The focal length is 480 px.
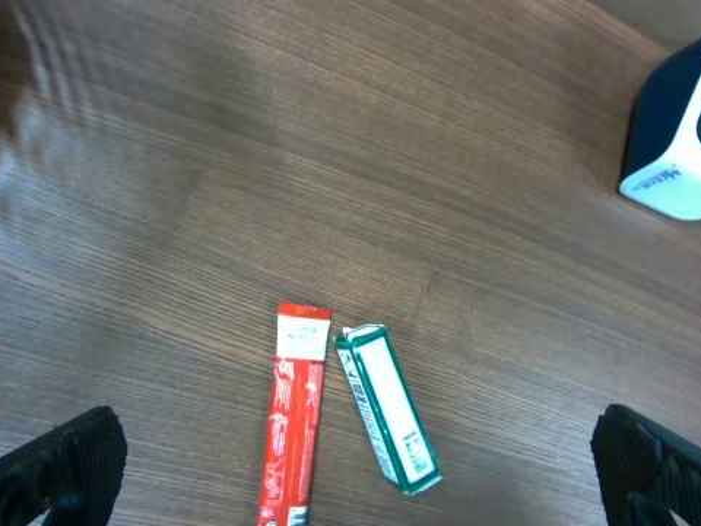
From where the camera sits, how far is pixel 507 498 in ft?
1.033

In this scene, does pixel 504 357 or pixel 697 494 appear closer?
pixel 697 494

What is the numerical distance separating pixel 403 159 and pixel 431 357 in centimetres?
13.7

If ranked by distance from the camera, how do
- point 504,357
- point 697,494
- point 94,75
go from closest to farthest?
point 697,494 < point 94,75 < point 504,357

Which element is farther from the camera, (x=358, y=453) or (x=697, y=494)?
(x=358, y=453)

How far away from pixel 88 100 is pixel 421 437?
0.279m

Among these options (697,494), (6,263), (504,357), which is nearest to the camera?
(697,494)

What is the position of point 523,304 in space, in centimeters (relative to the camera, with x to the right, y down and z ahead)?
(12.6, 3.0, 34.1)

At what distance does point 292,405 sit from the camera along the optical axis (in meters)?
0.279

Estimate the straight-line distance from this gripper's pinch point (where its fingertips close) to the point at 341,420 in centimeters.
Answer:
20.9

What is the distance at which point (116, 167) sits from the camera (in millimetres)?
282

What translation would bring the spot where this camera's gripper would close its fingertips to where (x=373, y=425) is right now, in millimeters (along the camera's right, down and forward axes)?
(12, 62, 185)

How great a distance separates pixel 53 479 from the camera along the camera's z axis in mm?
75

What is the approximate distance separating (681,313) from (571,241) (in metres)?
0.117

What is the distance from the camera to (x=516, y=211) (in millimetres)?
351

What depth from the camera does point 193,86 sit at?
11.90 inches

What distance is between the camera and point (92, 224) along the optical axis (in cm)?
27.4

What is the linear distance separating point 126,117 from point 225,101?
0.060m

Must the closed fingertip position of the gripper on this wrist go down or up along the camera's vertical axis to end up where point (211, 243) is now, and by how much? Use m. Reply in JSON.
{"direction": "up", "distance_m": 0.046}

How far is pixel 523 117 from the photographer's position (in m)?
0.366

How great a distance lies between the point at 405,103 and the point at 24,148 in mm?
240

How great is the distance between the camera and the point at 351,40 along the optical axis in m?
0.336

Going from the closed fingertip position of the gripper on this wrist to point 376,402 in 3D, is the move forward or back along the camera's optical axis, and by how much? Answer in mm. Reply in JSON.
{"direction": "forward", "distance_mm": 173}

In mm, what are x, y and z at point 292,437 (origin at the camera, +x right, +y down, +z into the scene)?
(-33, 101, 276)

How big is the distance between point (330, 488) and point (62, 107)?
0.277m

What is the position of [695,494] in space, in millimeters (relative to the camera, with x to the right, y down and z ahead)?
(50, 33, 66)

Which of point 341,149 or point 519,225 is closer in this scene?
point 341,149
